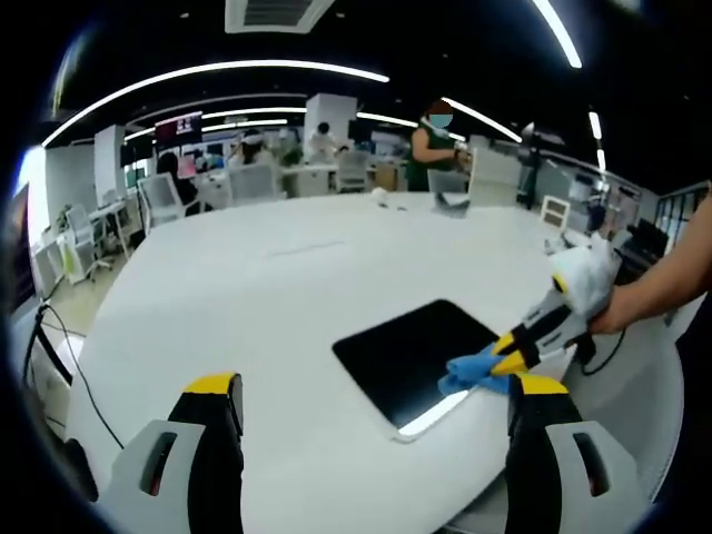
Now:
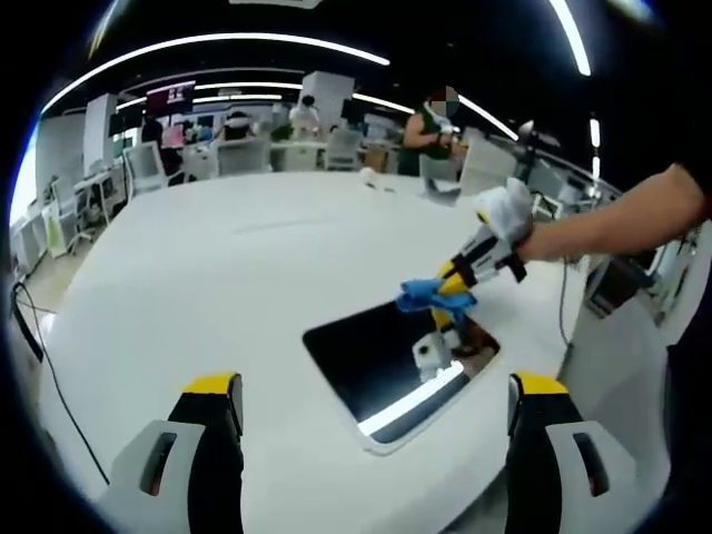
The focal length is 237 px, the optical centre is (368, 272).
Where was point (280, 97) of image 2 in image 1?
[286, 121]
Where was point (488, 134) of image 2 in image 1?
[493, 139]
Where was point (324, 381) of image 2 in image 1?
[353, 383]
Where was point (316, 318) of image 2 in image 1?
[343, 330]
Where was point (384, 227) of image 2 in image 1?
[399, 245]
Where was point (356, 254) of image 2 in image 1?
[375, 272]
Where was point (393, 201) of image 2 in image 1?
[406, 220]
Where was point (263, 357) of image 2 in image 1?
[298, 366]
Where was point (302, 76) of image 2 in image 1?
[305, 99]
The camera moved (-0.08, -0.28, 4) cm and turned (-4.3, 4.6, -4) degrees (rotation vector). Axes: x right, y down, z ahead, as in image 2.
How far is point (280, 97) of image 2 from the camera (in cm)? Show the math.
In image 1: (286, 121)
Lens distortion: too large to triangulate
Depth by eye ≈ 415.9 cm
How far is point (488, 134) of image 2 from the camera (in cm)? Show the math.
In image 1: (493, 139)
Lens distortion: too large to triangulate
Depth by eye ≈ 473.3 cm
